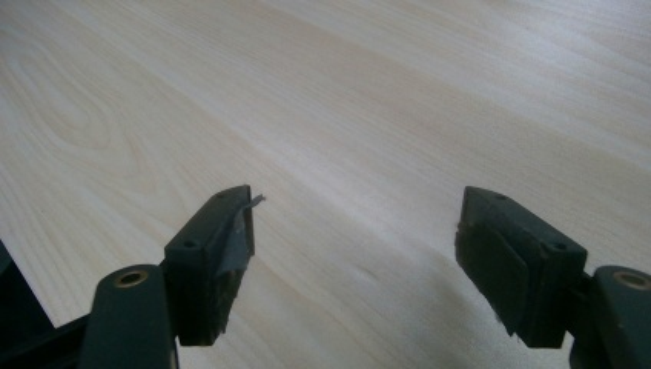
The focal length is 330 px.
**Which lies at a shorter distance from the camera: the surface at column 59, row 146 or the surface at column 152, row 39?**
The surface at column 59, row 146, it seems.

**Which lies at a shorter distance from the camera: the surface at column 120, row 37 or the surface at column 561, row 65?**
The surface at column 561, row 65, it seems.

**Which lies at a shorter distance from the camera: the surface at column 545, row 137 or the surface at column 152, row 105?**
The surface at column 545, row 137, it seems.

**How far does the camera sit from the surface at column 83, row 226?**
That's 15.6 cm.

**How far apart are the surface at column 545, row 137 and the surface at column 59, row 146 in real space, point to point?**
Best guess: 24.4 cm.

